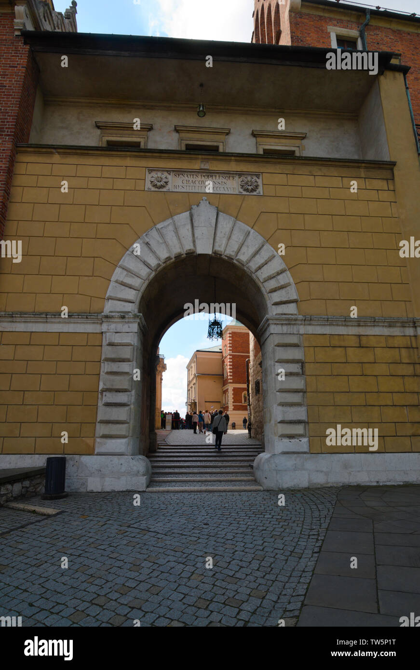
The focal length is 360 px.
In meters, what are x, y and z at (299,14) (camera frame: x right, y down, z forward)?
(3.43, -12.25, 13.81)

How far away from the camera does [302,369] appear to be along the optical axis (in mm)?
7930

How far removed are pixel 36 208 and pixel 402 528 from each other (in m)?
9.20

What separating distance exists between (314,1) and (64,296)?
15132 millimetres

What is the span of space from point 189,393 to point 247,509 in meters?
50.1

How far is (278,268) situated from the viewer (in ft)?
27.7

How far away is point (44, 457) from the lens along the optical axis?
7.17 m

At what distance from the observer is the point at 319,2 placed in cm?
1384

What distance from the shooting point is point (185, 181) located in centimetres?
884

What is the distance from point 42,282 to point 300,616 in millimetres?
7660

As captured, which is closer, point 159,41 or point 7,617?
point 7,617

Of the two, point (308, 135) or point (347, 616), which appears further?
point (308, 135)

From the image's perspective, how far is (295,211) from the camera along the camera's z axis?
29.0 ft

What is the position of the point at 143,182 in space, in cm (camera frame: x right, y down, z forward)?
(-159, -368, 873)

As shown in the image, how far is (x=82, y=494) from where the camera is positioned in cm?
684

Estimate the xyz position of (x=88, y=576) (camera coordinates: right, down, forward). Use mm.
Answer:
(-1116, 2220, 3318)

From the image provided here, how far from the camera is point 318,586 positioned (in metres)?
3.03

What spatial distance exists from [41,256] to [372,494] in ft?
27.4

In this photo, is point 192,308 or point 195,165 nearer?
point 195,165

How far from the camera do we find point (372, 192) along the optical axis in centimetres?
914

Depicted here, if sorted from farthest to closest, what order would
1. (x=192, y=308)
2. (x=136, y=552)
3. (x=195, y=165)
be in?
1. (x=192, y=308)
2. (x=195, y=165)
3. (x=136, y=552)

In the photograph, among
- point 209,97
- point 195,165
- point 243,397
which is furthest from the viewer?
point 243,397
